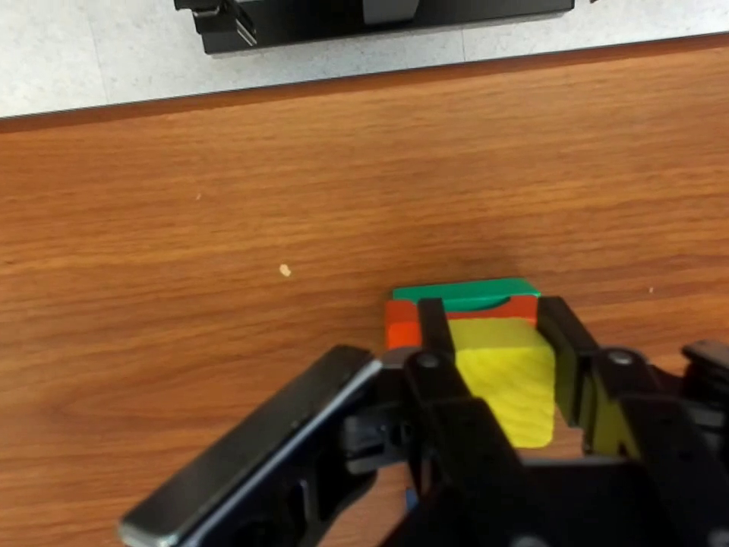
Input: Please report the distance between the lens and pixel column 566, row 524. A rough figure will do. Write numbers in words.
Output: Eight centimetres.
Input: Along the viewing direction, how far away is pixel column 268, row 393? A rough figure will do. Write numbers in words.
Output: Twenty-six centimetres.
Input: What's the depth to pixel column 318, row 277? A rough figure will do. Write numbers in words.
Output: Twenty-five centimetres.
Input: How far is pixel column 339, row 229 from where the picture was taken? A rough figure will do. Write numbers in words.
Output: Twenty-four centimetres.
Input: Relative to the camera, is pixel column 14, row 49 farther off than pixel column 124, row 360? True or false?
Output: True.
